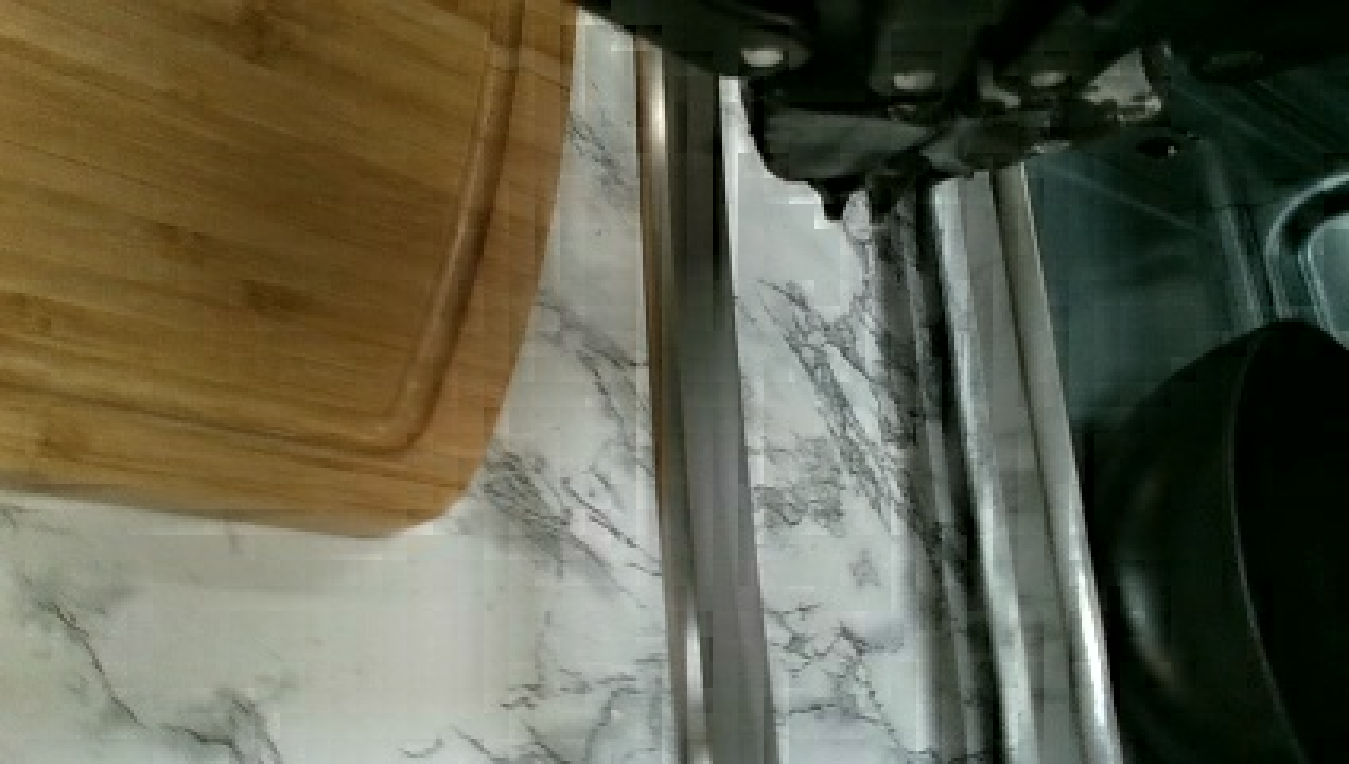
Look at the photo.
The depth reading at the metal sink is 16.5 inches.
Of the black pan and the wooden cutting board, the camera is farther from the black pan.
